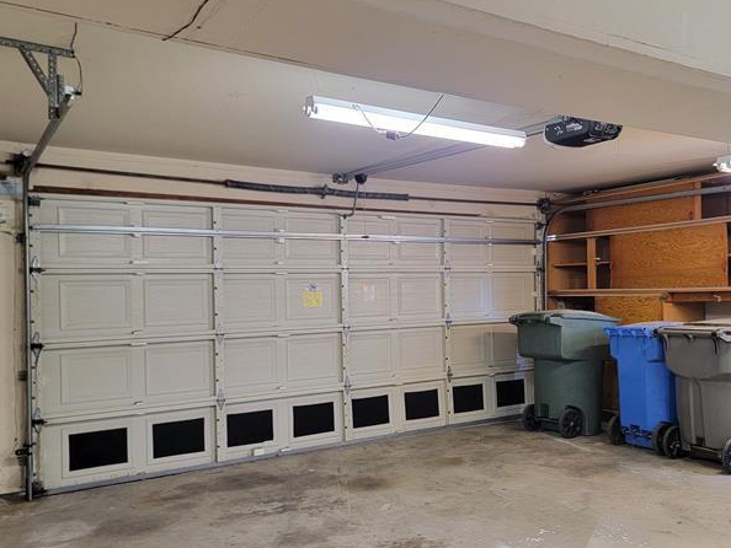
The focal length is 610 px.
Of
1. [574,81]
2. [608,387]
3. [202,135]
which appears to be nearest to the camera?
[574,81]

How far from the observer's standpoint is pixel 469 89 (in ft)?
7.17

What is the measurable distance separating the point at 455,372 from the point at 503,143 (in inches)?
135

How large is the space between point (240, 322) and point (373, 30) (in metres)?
4.20

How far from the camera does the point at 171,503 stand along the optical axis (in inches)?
176

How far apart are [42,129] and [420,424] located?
14.0 ft

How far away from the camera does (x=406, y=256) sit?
253 inches

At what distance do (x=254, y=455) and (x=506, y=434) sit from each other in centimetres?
253

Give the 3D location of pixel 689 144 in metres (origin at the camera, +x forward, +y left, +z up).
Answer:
(4.66, -2.58, 1.03)

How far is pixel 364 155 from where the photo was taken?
16.9 ft

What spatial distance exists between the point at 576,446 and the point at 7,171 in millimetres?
5264

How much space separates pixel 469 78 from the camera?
2057mm

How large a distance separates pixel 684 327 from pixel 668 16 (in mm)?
3636

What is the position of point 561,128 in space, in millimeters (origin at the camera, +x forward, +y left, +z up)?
(3635, -1196, 887)

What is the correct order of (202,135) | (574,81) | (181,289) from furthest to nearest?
(181,289) > (202,135) > (574,81)

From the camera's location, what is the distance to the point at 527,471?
4.85m

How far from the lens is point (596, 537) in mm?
3454

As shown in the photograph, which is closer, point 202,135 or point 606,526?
point 606,526

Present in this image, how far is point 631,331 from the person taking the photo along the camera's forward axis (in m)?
5.28

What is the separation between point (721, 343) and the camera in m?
4.48

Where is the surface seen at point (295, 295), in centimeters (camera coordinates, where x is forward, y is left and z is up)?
(583, 65, -21)

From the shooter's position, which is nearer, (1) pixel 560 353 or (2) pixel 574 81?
(2) pixel 574 81

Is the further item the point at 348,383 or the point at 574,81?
the point at 348,383
